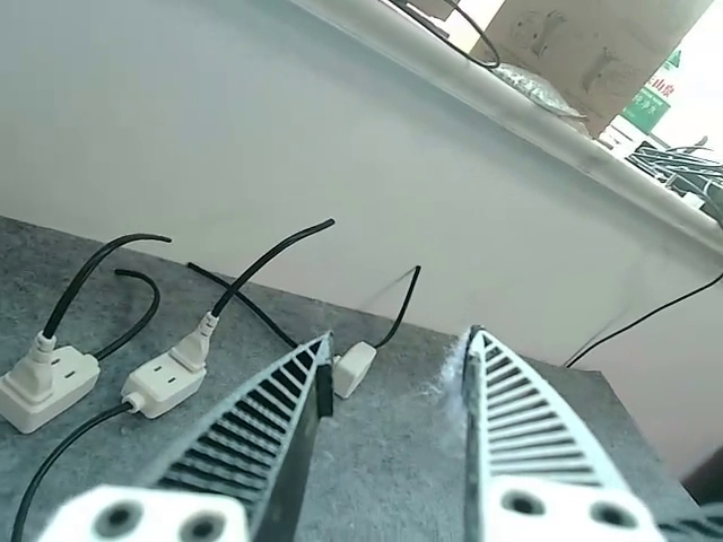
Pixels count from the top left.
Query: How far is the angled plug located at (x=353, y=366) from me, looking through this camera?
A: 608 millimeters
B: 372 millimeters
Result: B
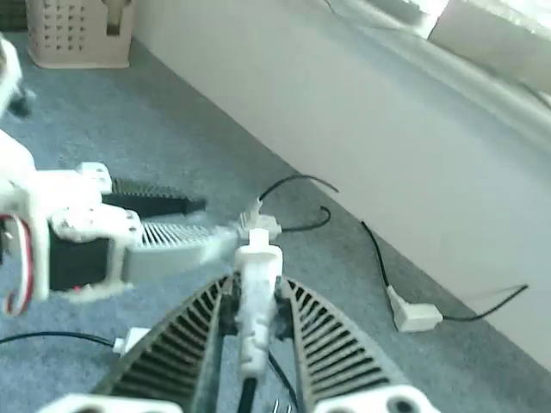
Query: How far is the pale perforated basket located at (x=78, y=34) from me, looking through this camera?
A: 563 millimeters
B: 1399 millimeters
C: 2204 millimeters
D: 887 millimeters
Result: A
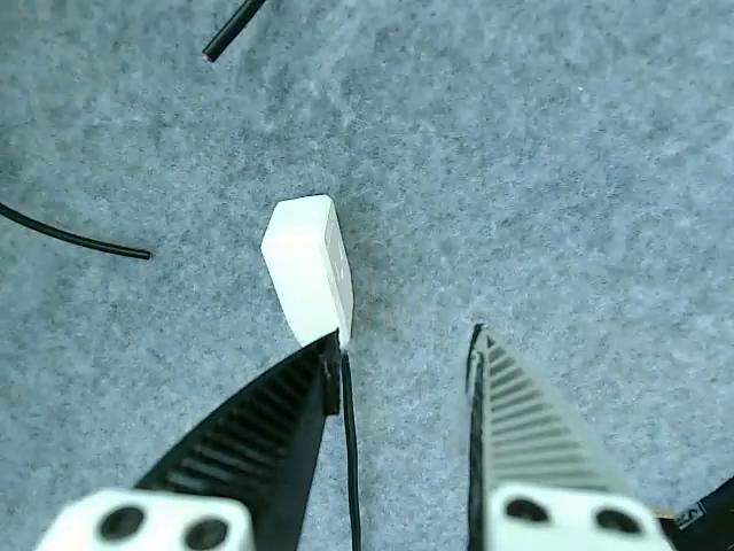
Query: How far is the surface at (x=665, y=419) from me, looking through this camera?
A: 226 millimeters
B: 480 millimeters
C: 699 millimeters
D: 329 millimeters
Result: A
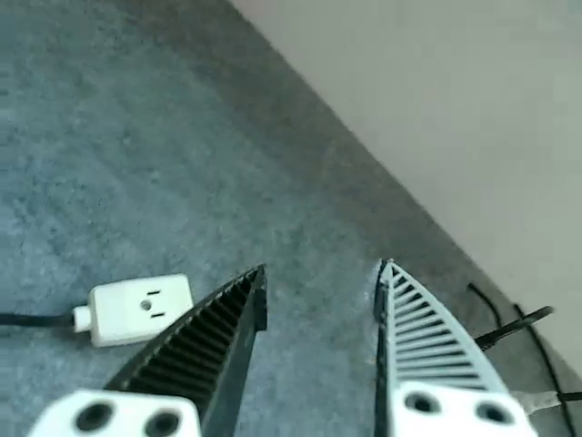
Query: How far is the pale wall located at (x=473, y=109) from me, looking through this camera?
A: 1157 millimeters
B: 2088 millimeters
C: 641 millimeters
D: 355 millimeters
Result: D
